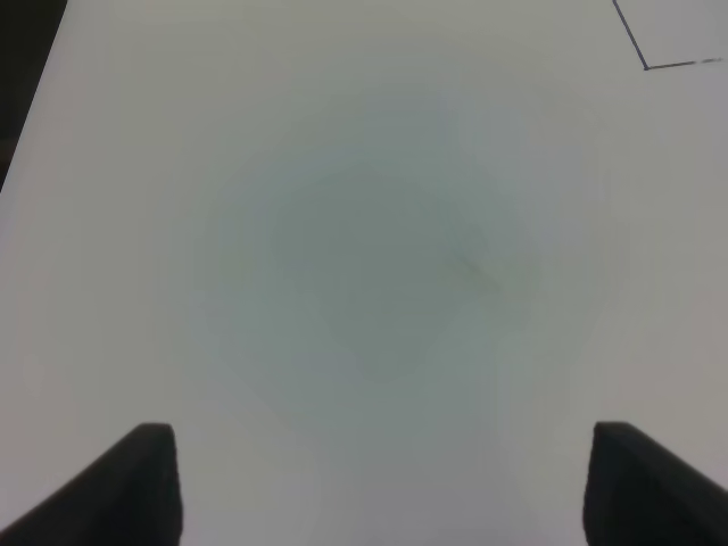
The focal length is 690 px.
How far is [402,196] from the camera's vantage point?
0.447m

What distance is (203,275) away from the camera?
0.427 meters

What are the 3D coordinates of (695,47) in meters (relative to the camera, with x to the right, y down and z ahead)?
(0.236, -0.158, 0.495)

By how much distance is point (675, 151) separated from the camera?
0.443 meters

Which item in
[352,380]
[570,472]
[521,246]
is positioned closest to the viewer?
[570,472]

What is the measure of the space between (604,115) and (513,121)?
0.196ft

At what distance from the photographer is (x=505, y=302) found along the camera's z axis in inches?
15.52

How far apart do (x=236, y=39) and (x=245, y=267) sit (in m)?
0.226

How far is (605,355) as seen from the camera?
370 mm

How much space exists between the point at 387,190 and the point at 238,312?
12.5cm

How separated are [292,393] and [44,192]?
0.791ft

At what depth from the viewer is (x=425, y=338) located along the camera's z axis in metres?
0.386

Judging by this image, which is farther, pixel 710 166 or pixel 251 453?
pixel 710 166

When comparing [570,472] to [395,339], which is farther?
[395,339]

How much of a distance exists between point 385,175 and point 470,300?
11.1 cm

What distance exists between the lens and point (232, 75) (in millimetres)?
532

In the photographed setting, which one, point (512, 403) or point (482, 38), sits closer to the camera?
point (512, 403)

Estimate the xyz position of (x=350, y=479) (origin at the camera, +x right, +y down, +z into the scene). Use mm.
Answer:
(-6, 105, 346)

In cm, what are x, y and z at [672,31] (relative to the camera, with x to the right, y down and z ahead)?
(22.5, -17.3, 50.8)

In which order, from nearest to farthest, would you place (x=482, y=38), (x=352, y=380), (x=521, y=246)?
(x=352, y=380) < (x=521, y=246) < (x=482, y=38)

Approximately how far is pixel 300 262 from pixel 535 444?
0.173m

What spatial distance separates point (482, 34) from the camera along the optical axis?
528 mm

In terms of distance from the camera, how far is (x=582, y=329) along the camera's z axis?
38.0 centimetres
